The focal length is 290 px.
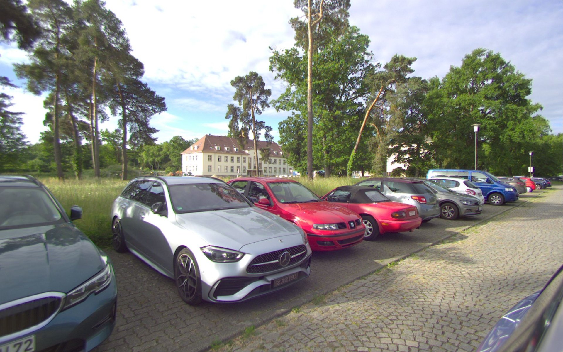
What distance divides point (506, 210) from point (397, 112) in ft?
107

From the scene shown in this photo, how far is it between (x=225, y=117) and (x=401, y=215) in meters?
53.0

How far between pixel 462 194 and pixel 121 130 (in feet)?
146

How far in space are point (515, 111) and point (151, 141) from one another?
6606cm

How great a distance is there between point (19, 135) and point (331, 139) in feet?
281

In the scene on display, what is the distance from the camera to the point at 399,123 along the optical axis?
45849mm

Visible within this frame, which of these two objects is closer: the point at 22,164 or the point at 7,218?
the point at 7,218

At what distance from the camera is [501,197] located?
16109mm

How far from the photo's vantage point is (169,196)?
4.32 meters

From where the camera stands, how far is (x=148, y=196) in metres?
4.93

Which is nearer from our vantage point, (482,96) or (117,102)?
(117,102)

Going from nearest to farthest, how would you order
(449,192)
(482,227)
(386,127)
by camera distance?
(482,227) → (449,192) → (386,127)

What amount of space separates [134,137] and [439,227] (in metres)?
46.5

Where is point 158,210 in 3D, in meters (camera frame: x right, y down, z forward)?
(-1.70, 0.52, 4.15)

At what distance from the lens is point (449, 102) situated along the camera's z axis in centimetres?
5949

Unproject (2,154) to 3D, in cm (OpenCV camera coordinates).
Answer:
(-7050, -439, 7465)

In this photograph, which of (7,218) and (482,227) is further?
(482,227)

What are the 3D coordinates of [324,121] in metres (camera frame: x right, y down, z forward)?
(7.69, -8.10, 47.93)

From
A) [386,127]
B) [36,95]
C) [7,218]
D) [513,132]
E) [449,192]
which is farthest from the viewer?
[513,132]

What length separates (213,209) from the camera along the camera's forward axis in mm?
4464

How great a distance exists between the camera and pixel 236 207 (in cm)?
470

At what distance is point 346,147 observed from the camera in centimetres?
4947

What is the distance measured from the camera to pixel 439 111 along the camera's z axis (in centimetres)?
6192
